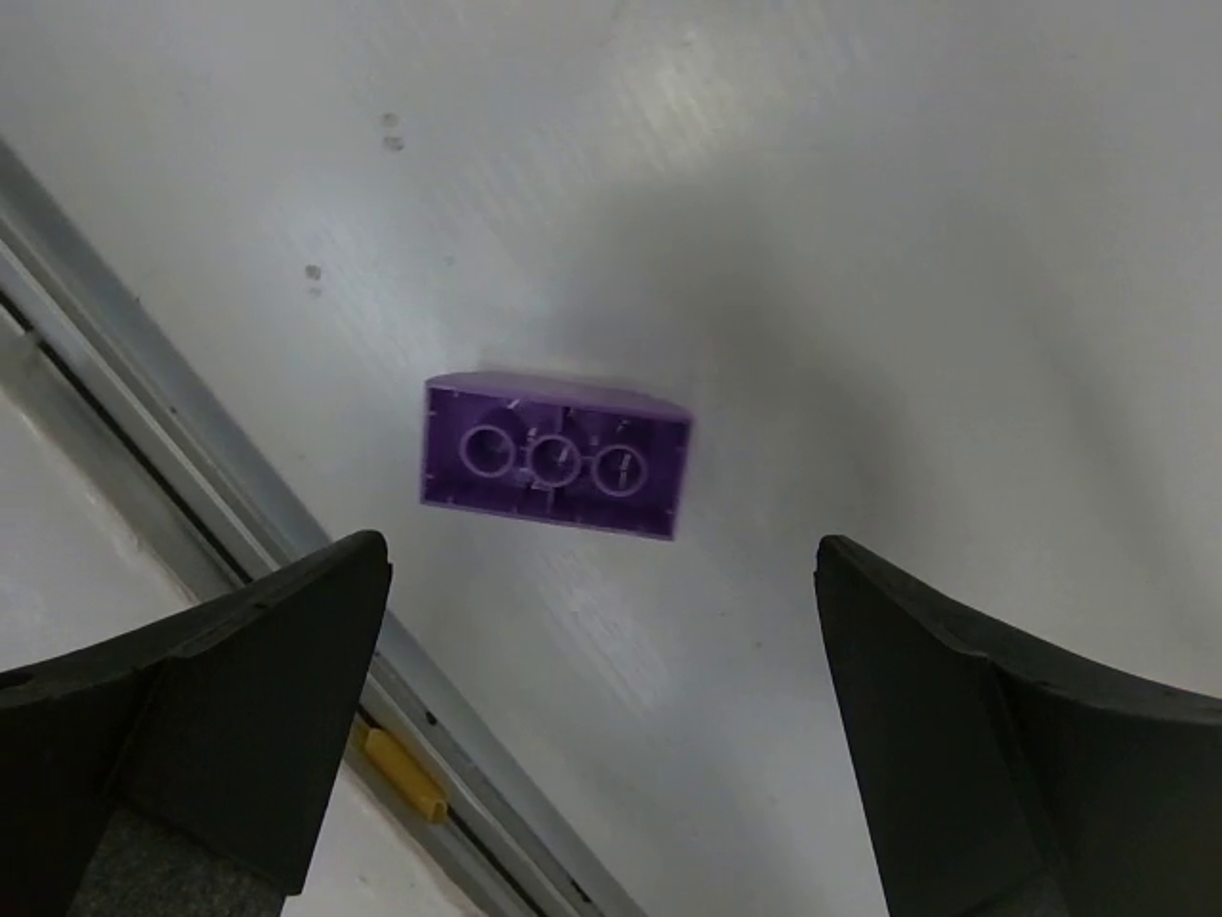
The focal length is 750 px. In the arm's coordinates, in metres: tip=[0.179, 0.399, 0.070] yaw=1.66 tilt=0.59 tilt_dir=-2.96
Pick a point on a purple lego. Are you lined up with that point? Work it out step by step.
Purple lego: at (527, 447)
Where the gripper would land: (613, 494)
Offset right in the picture: about -0.020 m
Offset up in the picture: about 0.011 m
Picture right, in the arm's axes = (cos(yaw), sin(yaw)) = (cos(1.66), sin(1.66)) = (-0.089, 0.996)
Picture up, in the arm's axes = (-sin(yaw), cos(yaw)) = (-0.996, -0.089)
Move = offset right * picture right + offset up * picture up = -0.020 * (-0.089, 0.996) + 0.011 * (-0.996, -0.089) = (-0.009, -0.021) m
Target = tip + move = (0.179, 0.399) + (-0.009, -0.021) = (0.170, 0.378) m
Length of the move = sqrt((-0.009)^2 + (-0.021)^2) = 0.023 m
Lined up (within 0.02 m)? 0.023 >= 0.02, so no
